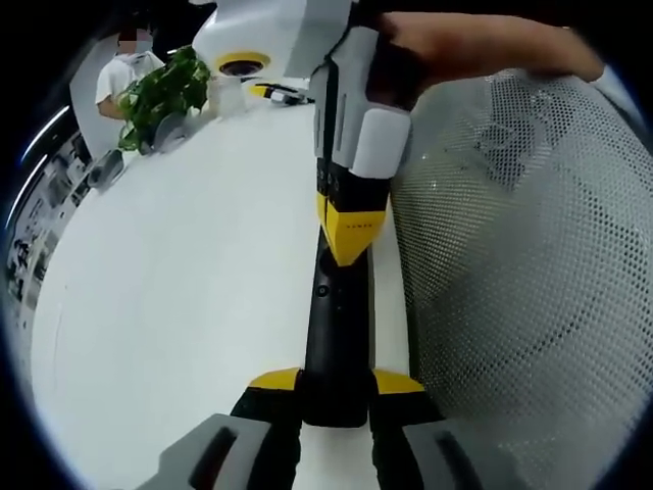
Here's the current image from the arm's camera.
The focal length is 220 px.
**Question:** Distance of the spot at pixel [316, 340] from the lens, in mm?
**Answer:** ~122 mm

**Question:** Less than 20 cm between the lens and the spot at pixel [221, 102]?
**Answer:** nope

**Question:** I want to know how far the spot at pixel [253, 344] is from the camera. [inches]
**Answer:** ~5.2 in

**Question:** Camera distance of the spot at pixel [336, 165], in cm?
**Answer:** ~9.6 cm

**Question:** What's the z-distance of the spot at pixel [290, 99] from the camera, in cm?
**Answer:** ~38.5 cm

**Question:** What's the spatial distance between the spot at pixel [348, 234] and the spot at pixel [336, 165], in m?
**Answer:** ~0.038 m

